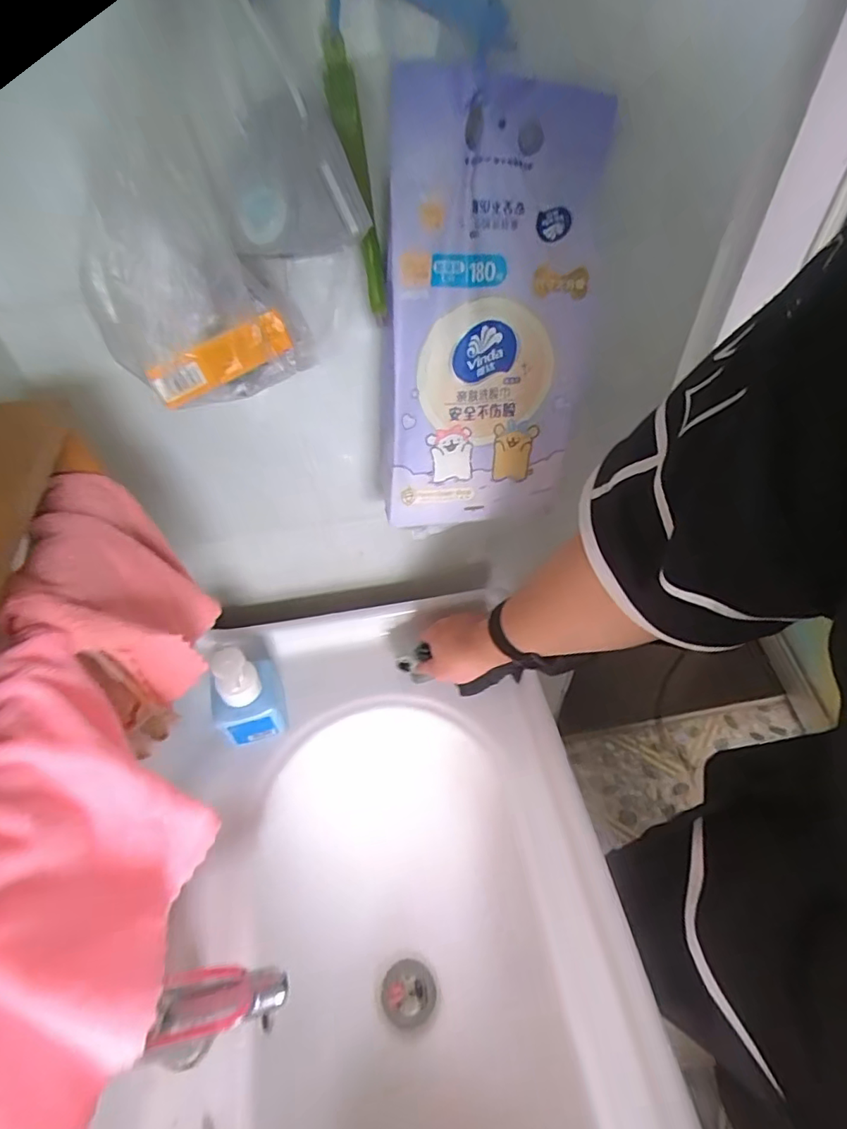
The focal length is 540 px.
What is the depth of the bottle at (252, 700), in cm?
61.7
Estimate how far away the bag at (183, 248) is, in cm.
40.1
